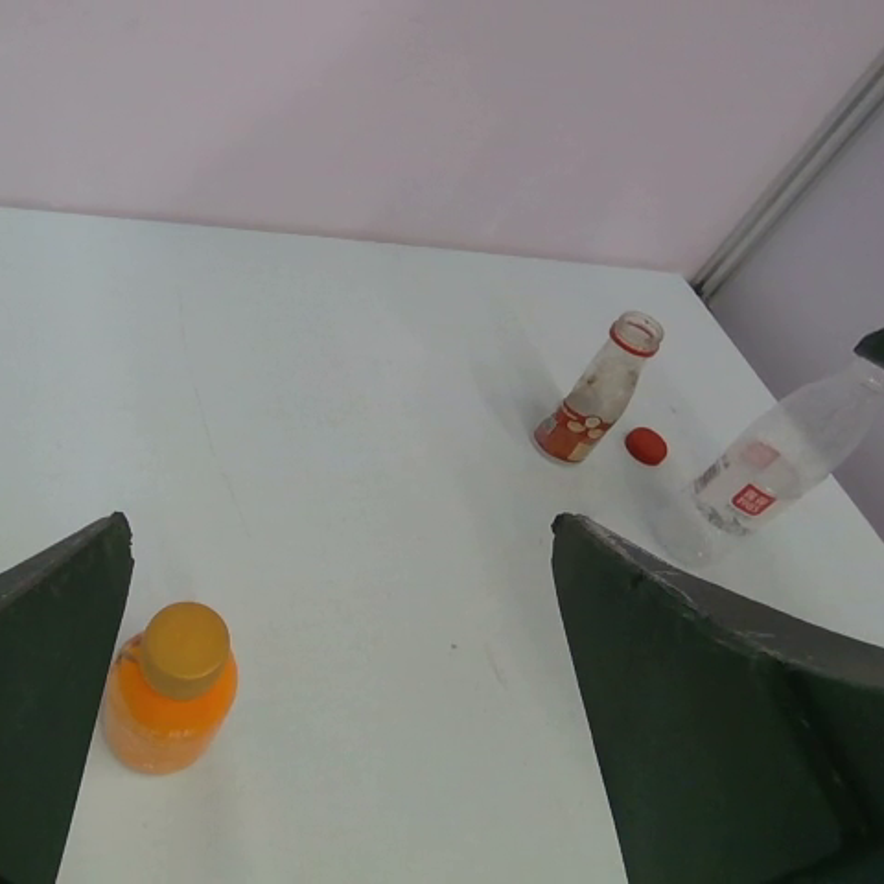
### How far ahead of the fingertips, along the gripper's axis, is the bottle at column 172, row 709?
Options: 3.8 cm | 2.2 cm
3.8 cm

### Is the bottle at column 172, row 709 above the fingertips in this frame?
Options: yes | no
no

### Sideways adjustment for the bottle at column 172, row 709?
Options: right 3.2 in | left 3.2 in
left 3.2 in

